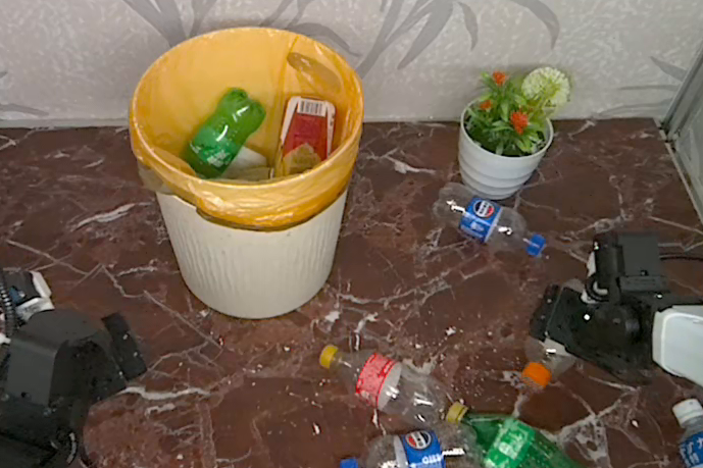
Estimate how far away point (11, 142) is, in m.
1.213
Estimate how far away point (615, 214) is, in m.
1.119
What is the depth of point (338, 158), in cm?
79.6
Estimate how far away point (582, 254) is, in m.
1.076
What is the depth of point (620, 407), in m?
0.926
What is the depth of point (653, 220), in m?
1.110
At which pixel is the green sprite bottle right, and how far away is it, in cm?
(524, 454), 85.9 cm
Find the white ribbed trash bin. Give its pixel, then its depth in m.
(233, 270), 0.904 m
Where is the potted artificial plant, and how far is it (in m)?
(506, 132), 1.036 m
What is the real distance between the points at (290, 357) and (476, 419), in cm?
24.3
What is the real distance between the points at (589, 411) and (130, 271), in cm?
62.8
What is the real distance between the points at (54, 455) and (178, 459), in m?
0.338
